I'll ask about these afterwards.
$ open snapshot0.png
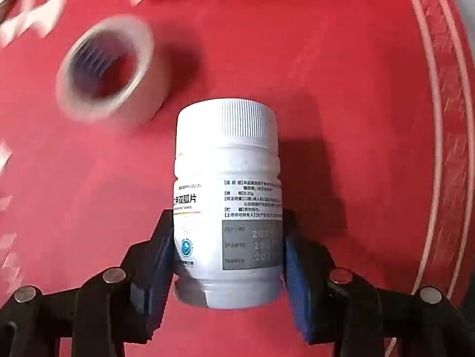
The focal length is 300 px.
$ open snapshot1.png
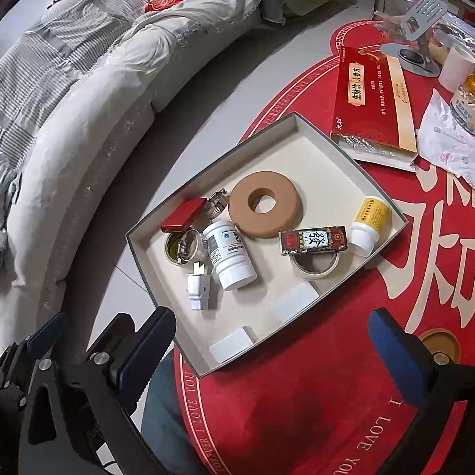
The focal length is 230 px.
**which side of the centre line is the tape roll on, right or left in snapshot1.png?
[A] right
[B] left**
A

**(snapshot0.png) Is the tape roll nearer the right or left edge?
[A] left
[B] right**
A

